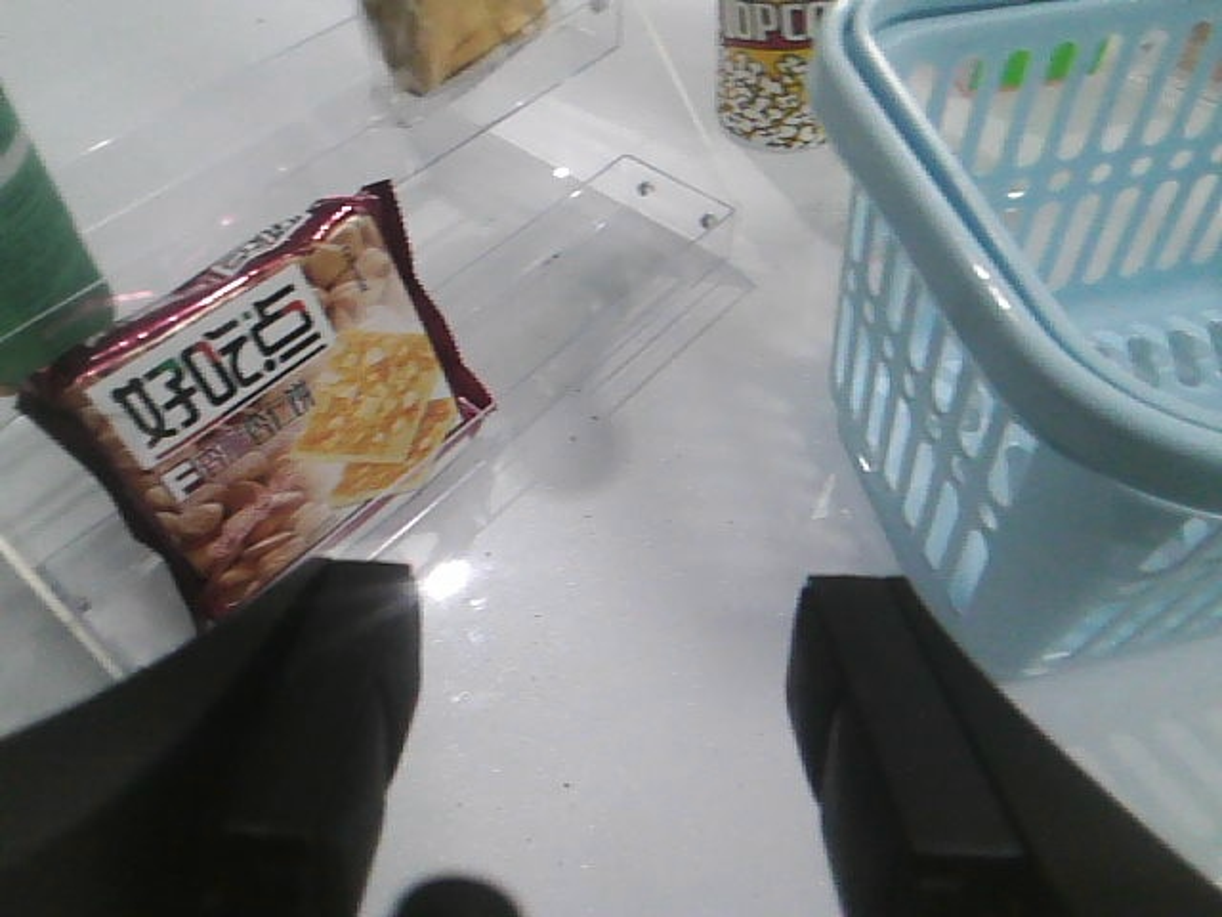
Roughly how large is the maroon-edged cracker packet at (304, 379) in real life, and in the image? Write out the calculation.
Real span ≈ 13.8 cm
Opposite edges: (116, 505), (429, 296)
Span in the image = √((429 − 116)² + (505 − 296)²) = 376 px
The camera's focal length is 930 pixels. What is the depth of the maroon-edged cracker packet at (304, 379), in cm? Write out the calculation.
Depth = focal length × real span / span in the image = 930 × 13.8 / 376 = 34.1 cm
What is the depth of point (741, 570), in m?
0.39
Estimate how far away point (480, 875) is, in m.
0.32
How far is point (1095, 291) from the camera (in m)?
0.46
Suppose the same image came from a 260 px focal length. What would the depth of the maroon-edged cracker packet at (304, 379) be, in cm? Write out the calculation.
Depth = focal length × real span / span in the image = 260 × 13.8 / 376 = 9.5 cm
